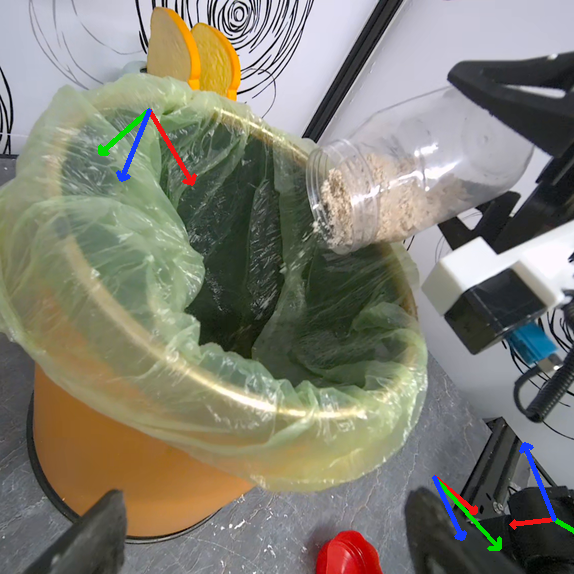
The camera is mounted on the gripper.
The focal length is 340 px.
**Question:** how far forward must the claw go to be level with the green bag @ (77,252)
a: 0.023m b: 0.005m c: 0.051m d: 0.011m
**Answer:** c

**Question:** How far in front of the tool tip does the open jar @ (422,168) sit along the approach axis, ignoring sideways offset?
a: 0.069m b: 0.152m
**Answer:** b

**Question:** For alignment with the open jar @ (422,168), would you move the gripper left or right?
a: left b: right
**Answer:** b

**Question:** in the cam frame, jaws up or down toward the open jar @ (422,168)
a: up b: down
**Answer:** a

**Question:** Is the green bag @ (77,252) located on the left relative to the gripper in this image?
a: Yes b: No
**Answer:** a

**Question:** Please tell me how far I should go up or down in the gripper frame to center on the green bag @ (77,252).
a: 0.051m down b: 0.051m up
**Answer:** b

